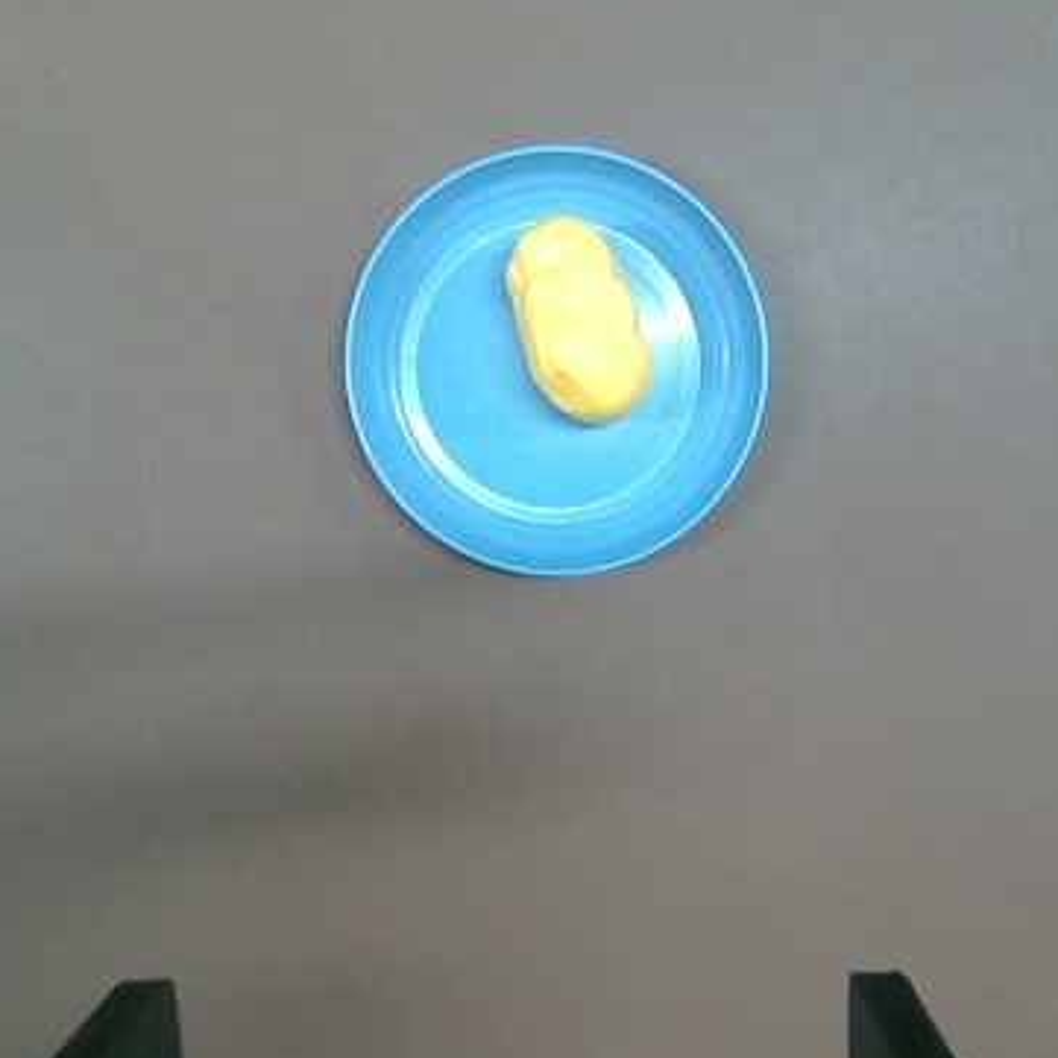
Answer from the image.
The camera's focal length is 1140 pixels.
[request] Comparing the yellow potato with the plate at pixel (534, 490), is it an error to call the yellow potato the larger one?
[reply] yes
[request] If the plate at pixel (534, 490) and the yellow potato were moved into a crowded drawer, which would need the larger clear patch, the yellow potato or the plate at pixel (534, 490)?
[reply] the plate
